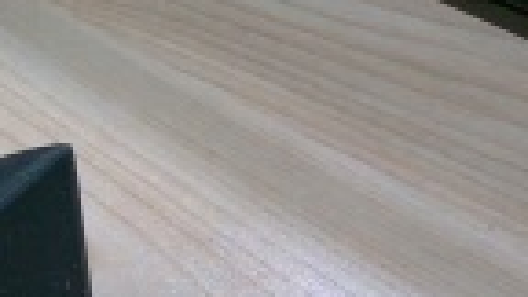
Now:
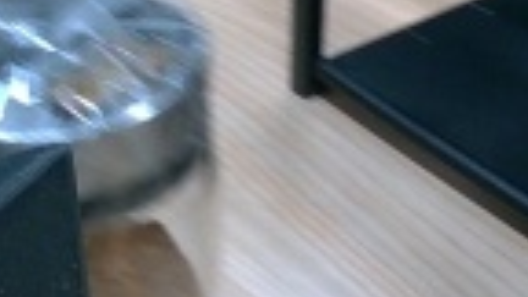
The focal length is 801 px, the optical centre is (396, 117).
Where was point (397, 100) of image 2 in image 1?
out of view
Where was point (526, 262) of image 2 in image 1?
out of view
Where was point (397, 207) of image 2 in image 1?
out of view
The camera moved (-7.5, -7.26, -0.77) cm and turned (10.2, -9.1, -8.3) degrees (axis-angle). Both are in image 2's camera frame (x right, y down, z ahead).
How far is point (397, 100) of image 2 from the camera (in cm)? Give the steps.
In image 1: out of view, so can't triangulate
Estimated depth ≈ 23.9 cm
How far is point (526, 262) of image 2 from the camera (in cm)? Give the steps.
In image 1: out of view, so can't triangulate
Estimated depth ≈ 20.5 cm
